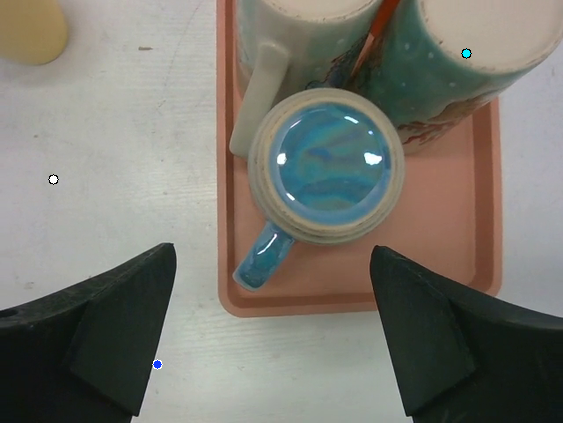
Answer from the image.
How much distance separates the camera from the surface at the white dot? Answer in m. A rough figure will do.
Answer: 0.30
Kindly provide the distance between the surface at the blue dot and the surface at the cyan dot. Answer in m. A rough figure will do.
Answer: 0.31
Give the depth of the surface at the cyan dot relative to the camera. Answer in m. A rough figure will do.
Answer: 0.16
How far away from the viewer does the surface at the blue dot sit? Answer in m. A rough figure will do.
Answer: 0.30
